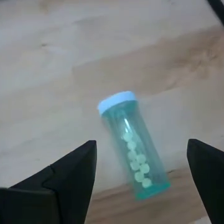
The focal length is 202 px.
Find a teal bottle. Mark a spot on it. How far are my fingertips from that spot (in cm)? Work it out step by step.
Where the fingertips would meet: at (142, 149), depth ≈ 11.0 cm
Teal bottle: at (134, 146), depth ≈ 13.4 cm
Forward = object depth − fingertip depth = 13.4 − 11.0 = 2.4 cm
Right of the fingertips ≈ -0.3 cm
Down from the fingertips ≈ 0.2 cm
Distance = √(forward² + right² + down²) = √(2.4² + (-0.3)² + 0.2²) = 2.4 cm
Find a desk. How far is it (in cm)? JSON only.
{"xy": [35, 75], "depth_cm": 15.7}
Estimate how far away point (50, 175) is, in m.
0.066
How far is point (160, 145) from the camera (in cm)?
13.7
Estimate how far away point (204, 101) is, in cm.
14.8
